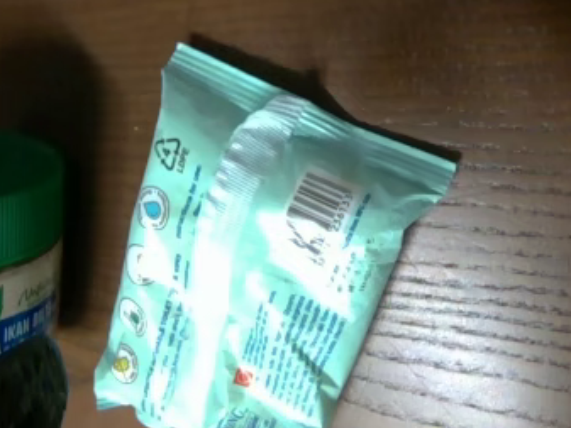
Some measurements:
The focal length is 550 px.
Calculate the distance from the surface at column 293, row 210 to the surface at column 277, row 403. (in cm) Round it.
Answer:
6
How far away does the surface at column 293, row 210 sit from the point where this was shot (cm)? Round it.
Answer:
14
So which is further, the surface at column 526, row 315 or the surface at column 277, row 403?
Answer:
surface at column 277, row 403
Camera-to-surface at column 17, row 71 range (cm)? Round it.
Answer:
20
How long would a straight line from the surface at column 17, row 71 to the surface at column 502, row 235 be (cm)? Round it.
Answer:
17
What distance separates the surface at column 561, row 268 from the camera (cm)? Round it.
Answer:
13
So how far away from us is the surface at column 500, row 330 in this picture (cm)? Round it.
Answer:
15
